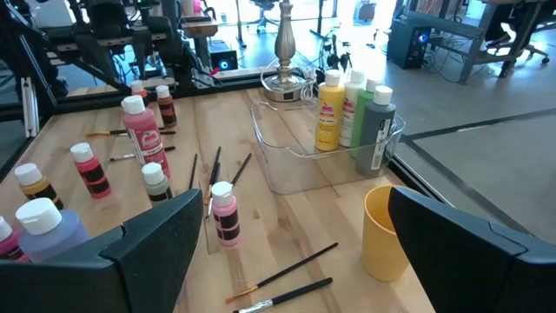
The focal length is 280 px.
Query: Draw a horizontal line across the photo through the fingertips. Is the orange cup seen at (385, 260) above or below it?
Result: below
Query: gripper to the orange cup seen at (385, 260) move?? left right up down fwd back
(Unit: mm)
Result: right 119, down 180, forward 174
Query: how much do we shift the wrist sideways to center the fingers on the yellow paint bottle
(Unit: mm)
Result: right 89
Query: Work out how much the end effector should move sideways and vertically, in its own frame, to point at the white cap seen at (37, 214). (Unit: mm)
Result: left 222, down 80
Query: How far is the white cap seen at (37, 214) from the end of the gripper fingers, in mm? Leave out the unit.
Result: 263
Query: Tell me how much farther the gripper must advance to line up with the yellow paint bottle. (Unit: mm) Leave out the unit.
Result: 430
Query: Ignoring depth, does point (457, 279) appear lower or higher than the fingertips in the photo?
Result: lower
